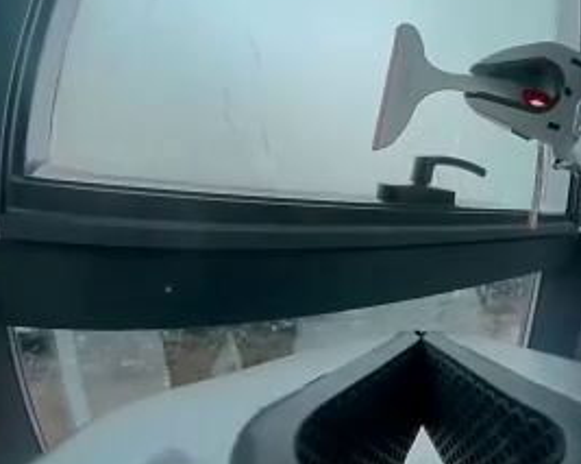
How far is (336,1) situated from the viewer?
0.317 m

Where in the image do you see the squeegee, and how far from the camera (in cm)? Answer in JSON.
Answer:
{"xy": [403, 83], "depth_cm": 30.1}

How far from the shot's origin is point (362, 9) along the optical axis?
1.072 ft

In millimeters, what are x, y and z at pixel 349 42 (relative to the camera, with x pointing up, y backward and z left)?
(214, -334, -56)

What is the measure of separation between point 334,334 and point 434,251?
0.161 metres

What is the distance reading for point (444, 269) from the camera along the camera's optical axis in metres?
0.376

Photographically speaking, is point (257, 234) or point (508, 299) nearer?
point (257, 234)

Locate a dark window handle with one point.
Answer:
(423, 190)

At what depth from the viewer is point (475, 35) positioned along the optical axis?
0.379 meters

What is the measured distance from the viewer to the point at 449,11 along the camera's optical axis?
1.168 ft

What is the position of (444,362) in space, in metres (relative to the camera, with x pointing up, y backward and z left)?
(-0.042, -0.092, -0.044)

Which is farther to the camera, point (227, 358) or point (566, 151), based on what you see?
point (227, 358)

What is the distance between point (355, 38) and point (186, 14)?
0.184 meters

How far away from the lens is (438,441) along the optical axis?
0.099 meters

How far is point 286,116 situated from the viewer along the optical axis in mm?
337

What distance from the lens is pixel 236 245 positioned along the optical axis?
0.906 feet

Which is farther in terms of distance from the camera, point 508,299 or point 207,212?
point 508,299

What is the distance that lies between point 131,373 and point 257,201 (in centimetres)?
22.5

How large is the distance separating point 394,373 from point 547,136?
0.830 feet
